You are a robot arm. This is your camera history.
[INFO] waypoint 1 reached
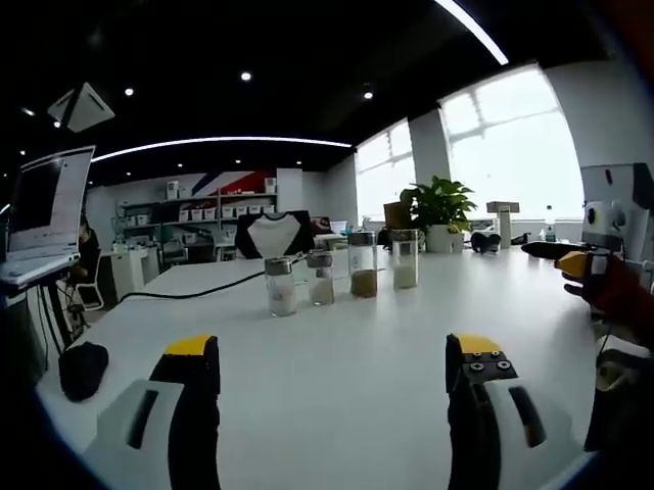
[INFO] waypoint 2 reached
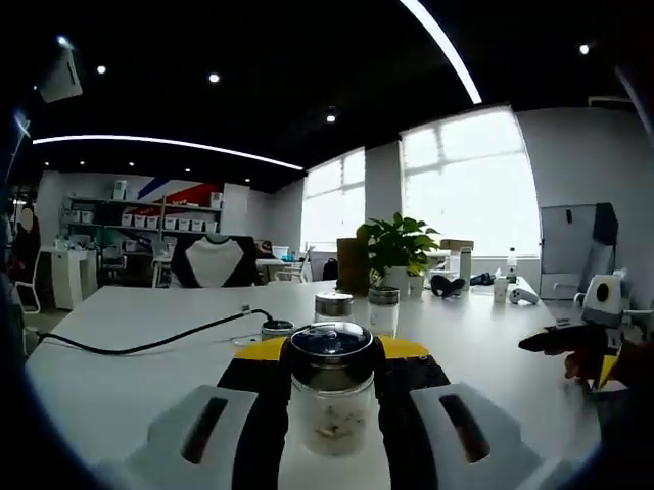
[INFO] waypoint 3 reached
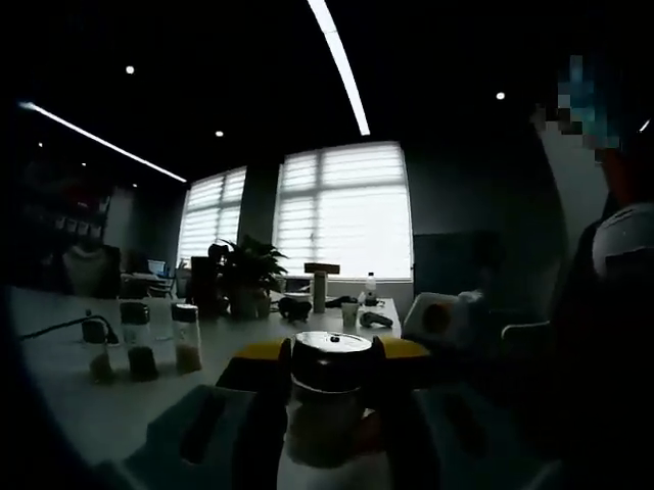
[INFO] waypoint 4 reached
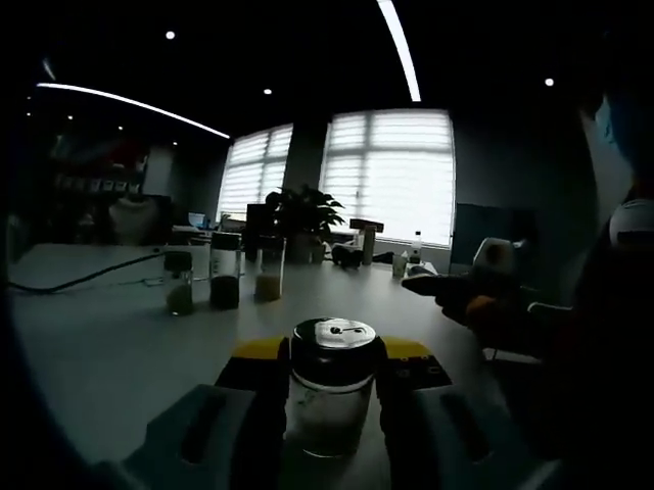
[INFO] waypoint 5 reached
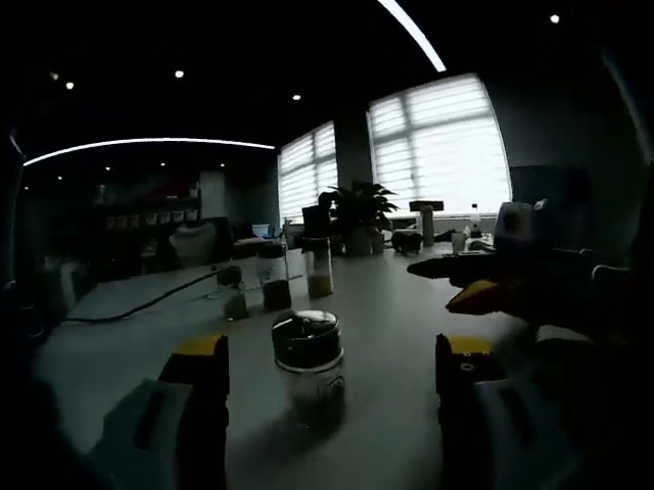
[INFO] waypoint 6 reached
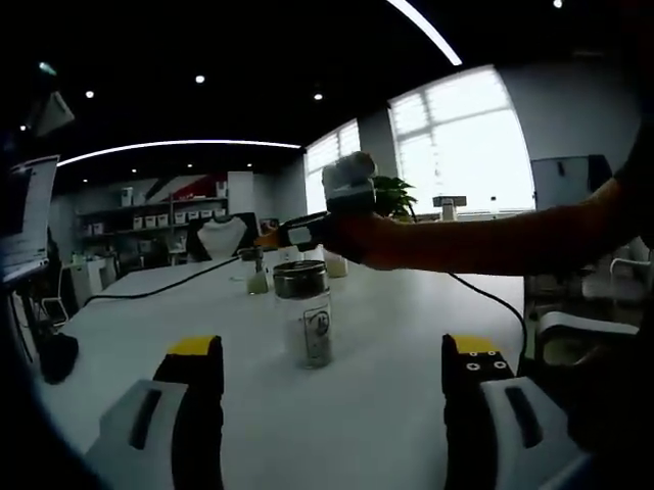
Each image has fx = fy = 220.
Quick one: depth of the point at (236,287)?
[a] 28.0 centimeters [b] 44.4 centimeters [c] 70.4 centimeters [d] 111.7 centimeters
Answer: [b]
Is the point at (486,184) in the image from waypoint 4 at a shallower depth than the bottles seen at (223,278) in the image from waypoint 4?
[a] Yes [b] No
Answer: [b]
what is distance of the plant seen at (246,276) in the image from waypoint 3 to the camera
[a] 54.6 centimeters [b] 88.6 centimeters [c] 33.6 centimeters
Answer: [b]
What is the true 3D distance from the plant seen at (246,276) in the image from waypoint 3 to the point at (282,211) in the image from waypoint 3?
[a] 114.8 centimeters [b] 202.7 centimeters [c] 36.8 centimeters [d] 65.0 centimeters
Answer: [b]
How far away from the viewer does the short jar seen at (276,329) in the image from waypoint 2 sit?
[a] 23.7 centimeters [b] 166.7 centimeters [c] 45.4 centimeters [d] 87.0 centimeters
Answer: [a]
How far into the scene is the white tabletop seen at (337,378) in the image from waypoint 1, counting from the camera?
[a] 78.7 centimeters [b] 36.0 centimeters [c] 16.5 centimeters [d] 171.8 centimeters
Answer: [c]
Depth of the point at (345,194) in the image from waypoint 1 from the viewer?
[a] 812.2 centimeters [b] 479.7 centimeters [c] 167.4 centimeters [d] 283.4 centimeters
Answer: [b]
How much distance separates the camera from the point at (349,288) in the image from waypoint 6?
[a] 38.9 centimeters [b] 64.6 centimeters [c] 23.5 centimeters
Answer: [a]
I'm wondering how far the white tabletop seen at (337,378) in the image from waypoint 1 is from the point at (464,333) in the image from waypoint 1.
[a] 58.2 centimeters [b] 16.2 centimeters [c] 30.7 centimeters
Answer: [b]
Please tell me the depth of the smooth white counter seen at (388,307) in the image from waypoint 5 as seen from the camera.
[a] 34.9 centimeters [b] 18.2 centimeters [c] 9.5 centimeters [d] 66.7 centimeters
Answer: [a]
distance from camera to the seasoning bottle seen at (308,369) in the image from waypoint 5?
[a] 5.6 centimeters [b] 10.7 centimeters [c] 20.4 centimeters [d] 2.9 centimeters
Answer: [b]
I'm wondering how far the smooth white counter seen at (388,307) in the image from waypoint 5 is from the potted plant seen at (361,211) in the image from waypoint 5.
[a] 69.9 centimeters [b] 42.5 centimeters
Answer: [a]
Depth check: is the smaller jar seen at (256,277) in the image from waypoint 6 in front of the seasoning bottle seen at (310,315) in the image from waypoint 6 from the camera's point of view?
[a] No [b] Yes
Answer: [a]
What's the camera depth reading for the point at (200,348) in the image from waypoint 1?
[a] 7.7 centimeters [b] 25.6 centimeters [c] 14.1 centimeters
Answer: [a]
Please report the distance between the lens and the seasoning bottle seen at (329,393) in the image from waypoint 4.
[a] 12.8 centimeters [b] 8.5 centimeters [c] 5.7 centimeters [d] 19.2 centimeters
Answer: [b]
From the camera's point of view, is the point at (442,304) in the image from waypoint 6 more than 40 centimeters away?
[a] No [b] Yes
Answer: [a]
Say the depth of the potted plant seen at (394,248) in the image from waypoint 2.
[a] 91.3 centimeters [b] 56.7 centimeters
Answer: [a]
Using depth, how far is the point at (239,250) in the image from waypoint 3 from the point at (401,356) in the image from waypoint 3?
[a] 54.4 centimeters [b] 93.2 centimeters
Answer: [b]
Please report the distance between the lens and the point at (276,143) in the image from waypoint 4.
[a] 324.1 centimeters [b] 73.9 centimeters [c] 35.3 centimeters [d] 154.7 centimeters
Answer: [a]
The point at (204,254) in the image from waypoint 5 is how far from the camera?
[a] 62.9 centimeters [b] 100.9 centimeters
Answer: [b]
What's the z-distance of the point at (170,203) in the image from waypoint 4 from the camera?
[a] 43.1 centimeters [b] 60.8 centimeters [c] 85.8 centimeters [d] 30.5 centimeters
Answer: [c]
